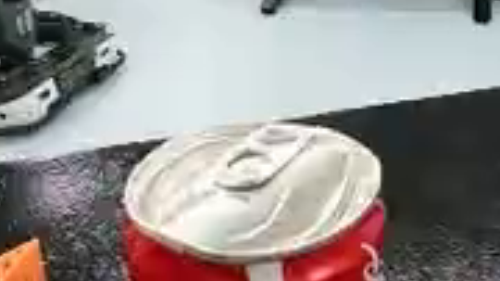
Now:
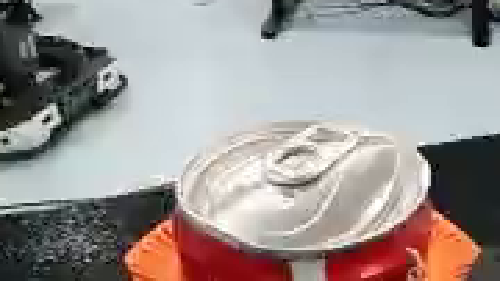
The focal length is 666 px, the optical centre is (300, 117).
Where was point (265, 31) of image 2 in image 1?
[264, 8]
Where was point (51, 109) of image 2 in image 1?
[48, 85]
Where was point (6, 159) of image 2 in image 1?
[3, 134]
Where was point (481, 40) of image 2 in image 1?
[482, 17]
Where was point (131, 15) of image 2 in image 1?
out of view
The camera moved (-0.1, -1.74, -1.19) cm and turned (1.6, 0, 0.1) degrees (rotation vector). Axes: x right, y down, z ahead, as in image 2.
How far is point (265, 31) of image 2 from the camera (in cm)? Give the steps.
Same point in image 1: (264, 8)
Lens distortion: small
With the camera's turn undone = (264, 8) rotated by (-1.6, 0, -0.1) degrees = (264, 27)
Shift in y = 27 - 31 = -4 px, too small to triangulate
Depth by eye ≈ 283.6 cm
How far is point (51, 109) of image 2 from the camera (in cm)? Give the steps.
Same point in image 1: (48, 85)
Lens distortion: small
With the camera's turn undone = (48, 85) rotated by (-1.6, 0, -0.1) degrees = (48, 104)
Shift in y = 104 - 109 = -5 px, too small to triangulate
Depth by eye ≈ 200.7 cm
